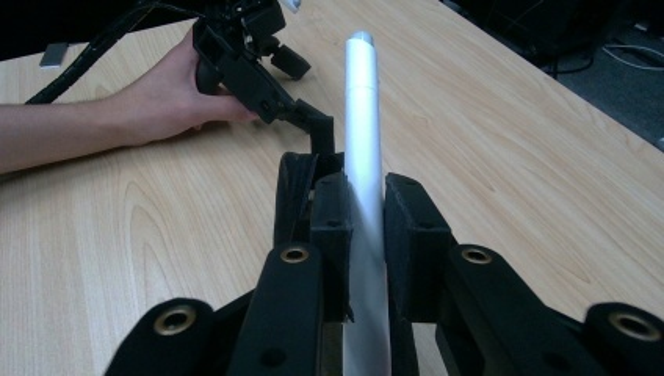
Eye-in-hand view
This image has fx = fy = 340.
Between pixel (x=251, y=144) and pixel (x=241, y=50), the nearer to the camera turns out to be pixel (x=241, y=50).
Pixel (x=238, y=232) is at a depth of 27 centimeters.
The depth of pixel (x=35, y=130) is 26 centimeters.
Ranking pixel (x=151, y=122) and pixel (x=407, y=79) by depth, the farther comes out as pixel (x=407, y=79).
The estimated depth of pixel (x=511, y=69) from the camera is 42 centimeters.
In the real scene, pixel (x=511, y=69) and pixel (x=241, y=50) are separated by 33 centimeters, point to point.
